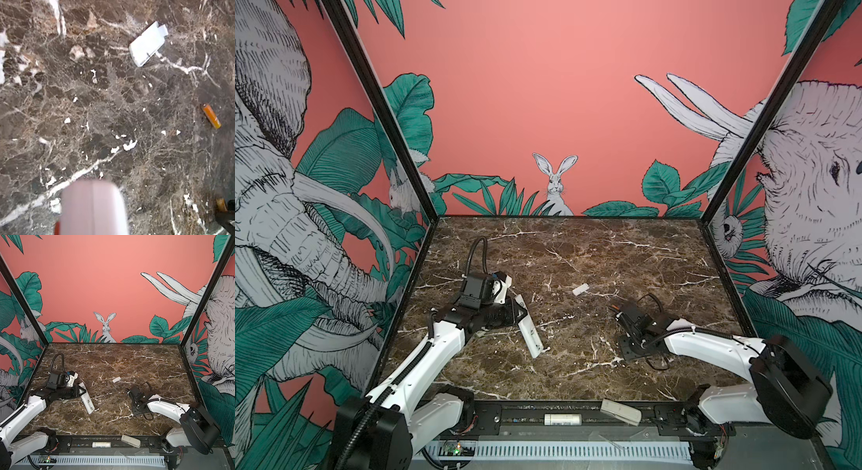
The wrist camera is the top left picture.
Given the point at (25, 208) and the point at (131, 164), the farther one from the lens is the point at (131, 164).
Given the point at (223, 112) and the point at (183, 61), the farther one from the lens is the point at (223, 112).
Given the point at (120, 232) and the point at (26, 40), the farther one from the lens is the point at (26, 40).
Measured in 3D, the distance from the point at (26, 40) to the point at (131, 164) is 15.0 centimetres.
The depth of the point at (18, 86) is 19.4 centimetres.
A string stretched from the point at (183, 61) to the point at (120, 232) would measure 30.7 centimetres.
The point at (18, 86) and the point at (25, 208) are 9.0 centimetres apart.
